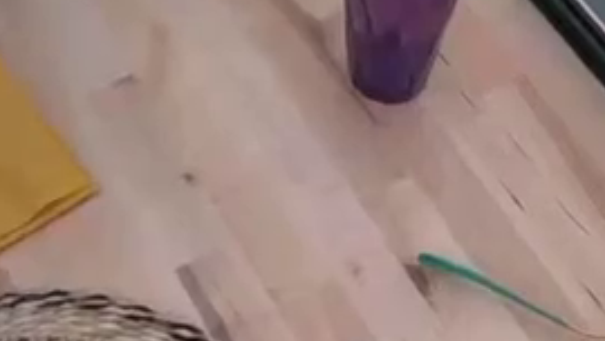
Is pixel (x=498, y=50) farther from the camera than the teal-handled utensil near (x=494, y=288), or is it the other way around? pixel (x=498, y=50)
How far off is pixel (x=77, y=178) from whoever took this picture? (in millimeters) 522 mm
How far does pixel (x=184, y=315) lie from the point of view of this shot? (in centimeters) 47.4 cm
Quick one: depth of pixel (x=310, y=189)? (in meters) 0.521 m
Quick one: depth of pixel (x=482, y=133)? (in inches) 21.4 in
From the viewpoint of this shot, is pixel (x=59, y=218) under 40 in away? yes
